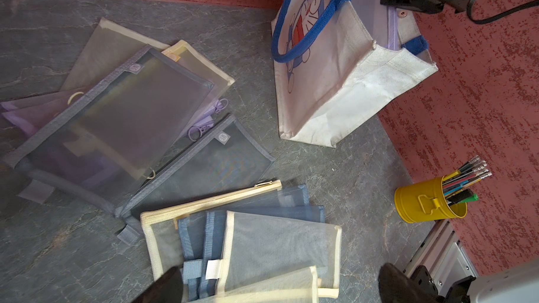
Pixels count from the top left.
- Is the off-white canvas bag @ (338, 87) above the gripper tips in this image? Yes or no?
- Yes.
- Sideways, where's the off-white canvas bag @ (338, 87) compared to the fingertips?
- Approximately 0.083 m right.
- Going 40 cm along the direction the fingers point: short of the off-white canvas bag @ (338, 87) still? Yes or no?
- no
